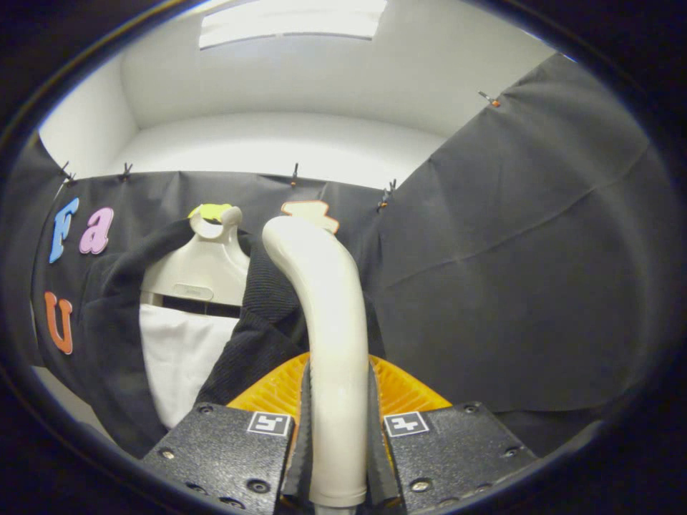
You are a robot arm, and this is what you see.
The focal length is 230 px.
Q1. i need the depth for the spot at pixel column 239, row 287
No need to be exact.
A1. Approx. 228 mm

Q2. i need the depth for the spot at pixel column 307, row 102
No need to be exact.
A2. Approx. 1167 mm

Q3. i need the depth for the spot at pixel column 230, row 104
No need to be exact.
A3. Approx. 1068 mm

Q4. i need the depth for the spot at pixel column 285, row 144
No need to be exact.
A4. Approx. 1079 mm

